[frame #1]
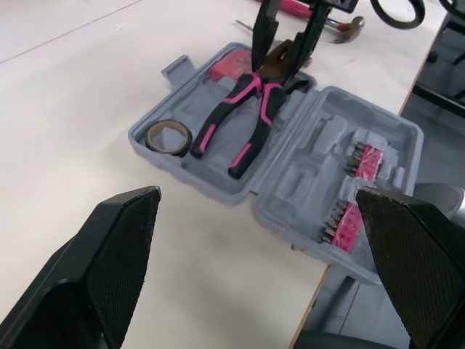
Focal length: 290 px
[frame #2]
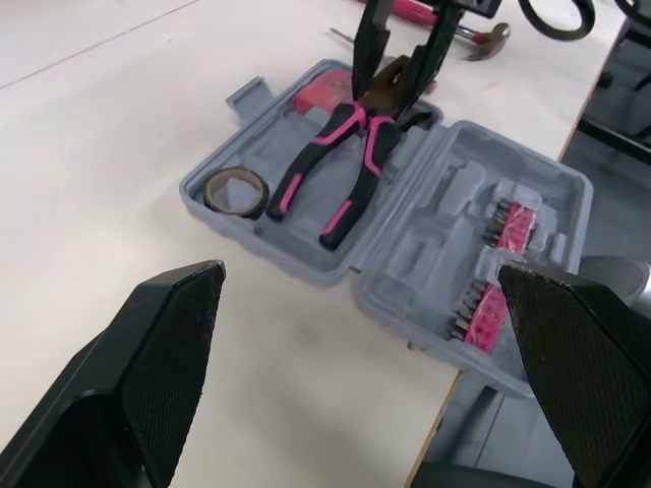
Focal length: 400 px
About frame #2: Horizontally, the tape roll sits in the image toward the left.
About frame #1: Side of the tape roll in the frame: left.
